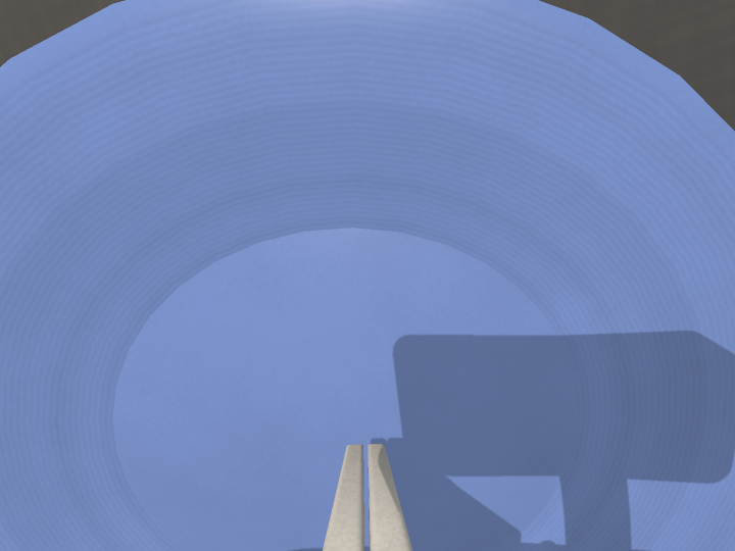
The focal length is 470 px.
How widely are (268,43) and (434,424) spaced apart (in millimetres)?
94

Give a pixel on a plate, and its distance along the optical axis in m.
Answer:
(361, 281), 0.104 m

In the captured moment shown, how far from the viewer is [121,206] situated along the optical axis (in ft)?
0.290

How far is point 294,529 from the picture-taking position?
0.132m

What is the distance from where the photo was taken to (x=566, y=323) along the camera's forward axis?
0.359 feet

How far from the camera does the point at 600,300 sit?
10.4cm

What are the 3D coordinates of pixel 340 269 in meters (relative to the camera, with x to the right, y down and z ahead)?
(-0.006, -0.001, 0.103)

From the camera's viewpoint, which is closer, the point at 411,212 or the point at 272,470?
the point at 411,212

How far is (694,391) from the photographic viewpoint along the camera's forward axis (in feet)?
0.355

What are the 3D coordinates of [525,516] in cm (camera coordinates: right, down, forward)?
(4.5, 6.9, 13.4)

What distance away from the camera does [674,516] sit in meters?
0.122

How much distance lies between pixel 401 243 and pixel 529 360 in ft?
0.145

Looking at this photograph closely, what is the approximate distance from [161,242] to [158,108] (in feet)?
0.092

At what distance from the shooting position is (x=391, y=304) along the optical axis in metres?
0.107

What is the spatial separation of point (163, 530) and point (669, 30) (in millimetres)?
169

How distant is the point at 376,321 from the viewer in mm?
108
